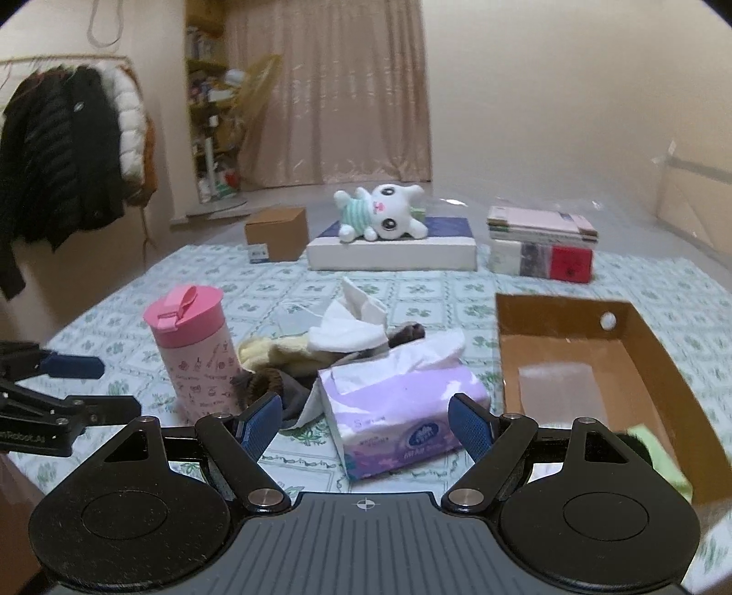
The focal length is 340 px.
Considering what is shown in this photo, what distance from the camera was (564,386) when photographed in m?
0.321

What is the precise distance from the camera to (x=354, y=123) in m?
2.042

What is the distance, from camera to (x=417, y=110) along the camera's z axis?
1.851 m

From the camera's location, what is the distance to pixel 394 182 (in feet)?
6.992

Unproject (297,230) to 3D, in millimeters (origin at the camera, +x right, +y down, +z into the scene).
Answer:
(-166, -214, 824)

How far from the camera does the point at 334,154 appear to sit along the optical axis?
2154mm

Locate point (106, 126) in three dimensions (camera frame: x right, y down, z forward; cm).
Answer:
(-96.4, -71.1, 86.1)

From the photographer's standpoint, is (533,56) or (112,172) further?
(533,56)

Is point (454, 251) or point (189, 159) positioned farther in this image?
point (189, 159)

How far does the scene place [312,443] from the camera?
0.323 m

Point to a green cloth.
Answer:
(650, 440)

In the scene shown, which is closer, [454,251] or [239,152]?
[454,251]

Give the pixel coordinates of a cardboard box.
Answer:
[563,302]

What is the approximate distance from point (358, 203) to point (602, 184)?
4.394 ft

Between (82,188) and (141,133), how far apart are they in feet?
1.171

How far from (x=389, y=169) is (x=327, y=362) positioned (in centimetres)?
209.2

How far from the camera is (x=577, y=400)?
0.986 feet

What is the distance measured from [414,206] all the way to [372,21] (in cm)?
197.5

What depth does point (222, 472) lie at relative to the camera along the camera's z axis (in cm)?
6.5

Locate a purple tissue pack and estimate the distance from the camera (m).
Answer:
(403, 412), 0.265 m
